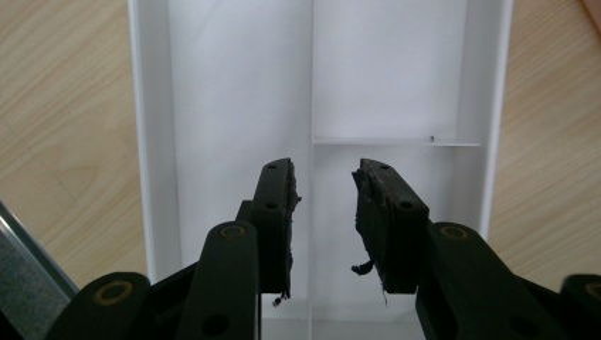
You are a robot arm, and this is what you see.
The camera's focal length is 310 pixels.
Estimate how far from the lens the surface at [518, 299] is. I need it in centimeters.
It's about 5cm away.

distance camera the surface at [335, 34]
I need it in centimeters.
15cm or so.

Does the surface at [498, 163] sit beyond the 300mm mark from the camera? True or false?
False.

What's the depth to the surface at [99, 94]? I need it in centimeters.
About 16cm from the camera.

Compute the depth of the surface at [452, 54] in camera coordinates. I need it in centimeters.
About 15cm from the camera.

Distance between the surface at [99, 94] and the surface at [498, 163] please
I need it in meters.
Approximately 0.21m.

